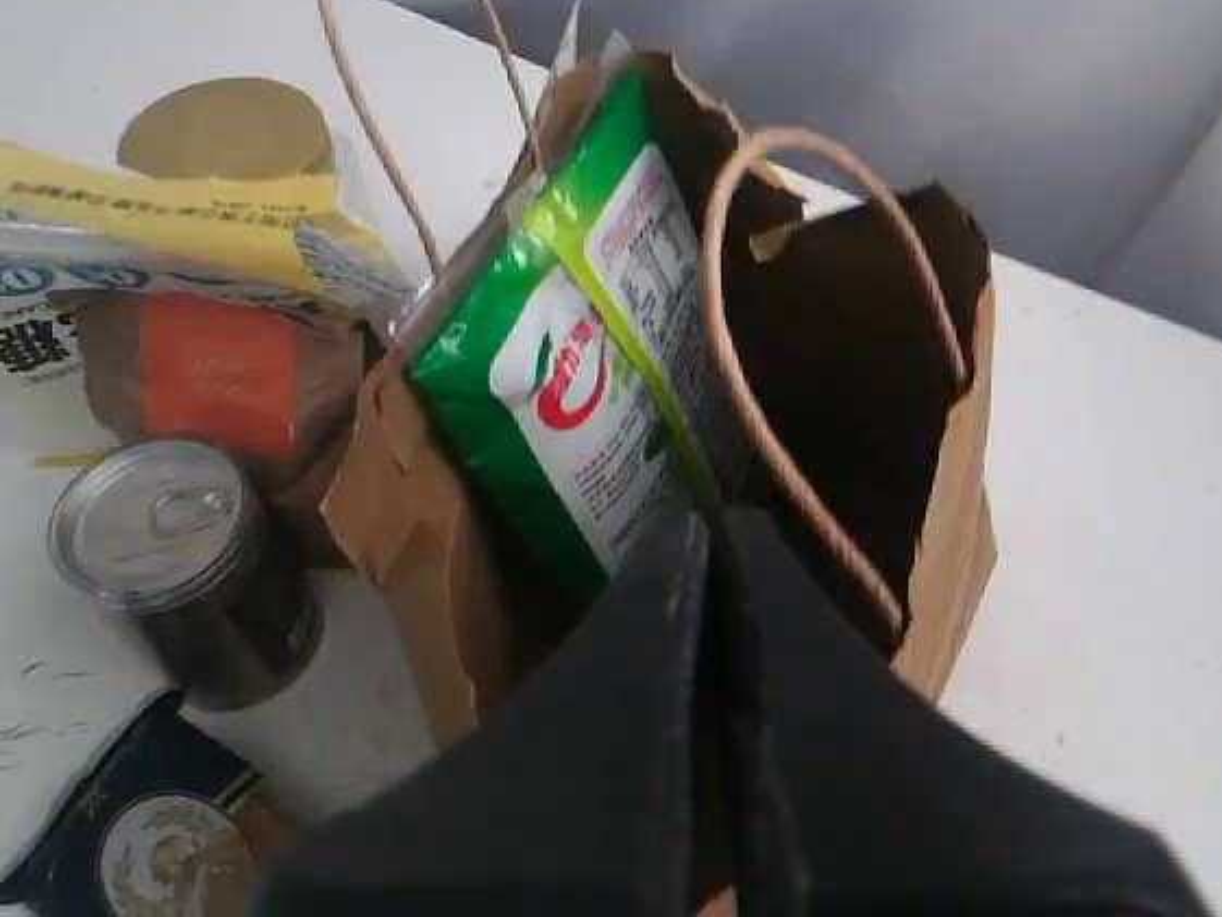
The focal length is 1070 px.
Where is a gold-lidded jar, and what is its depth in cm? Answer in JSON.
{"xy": [225, 127], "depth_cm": 51.8}
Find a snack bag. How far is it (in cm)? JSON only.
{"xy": [578, 384], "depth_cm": 35.9}
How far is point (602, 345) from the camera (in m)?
0.370
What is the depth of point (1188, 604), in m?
0.550
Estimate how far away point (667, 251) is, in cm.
40.6
